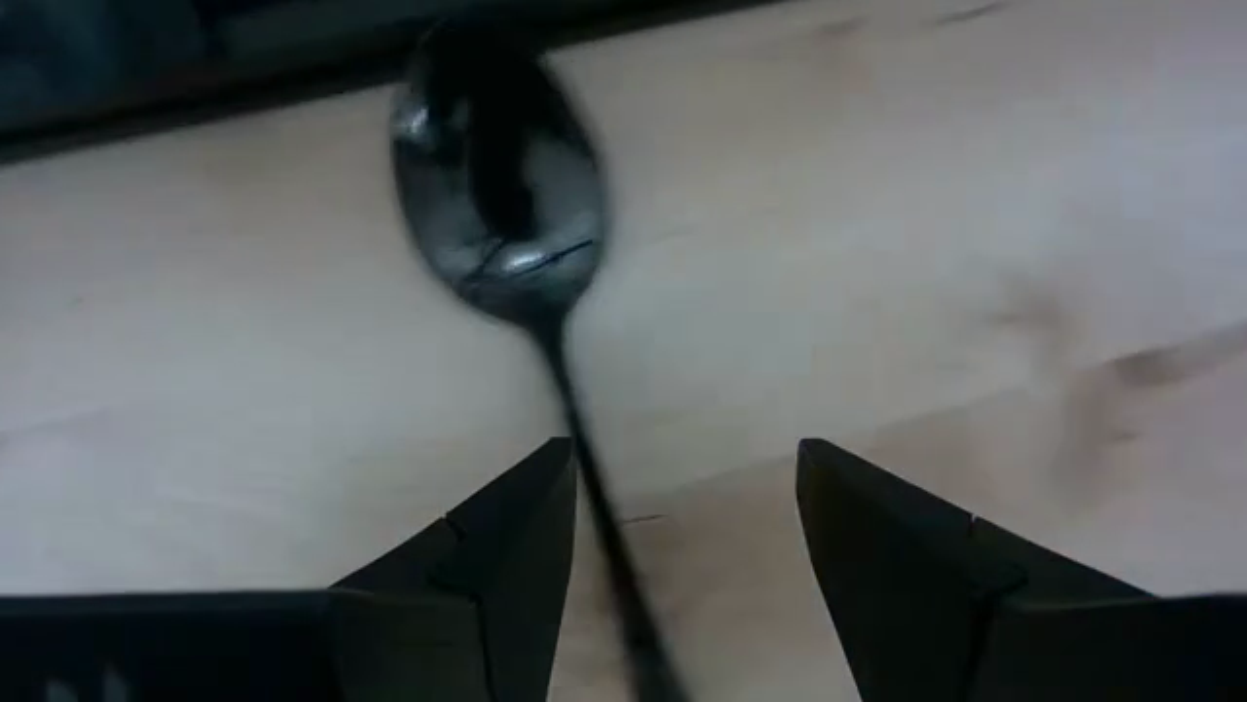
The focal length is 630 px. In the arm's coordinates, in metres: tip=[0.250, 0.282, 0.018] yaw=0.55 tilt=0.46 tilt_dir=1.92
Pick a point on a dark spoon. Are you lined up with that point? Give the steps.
Dark spoon: pixel (495, 162)
Where the gripper would land: (668, 459)
Gap right in the picture ≈ -0.035 m
Gap up in the picture ≈ 0.056 m
Picture right, in the arm's axes = (cos(yaw), sin(yaw)) = (cos(0.55), sin(0.55)) = (0.853, 0.523)
Picture up, in the arm's axes = (-sin(yaw), cos(yaw)) = (-0.523, 0.853)
Move = gap right × picture right + gap up × picture up = -0.035 × (0.853, 0.523) + 0.056 × (-0.523, 0.853) = (-0.059, 0.029) m
Target = tip + move = (0.250, 0.282) + (-0.059, 0.029) = (0.191, 0.311) m
Length of the move = √((-0.059)² + 0.029²) = 0.066 m
Lined up (within 0.02 m)? 0.066 ≥ 0.02, so no
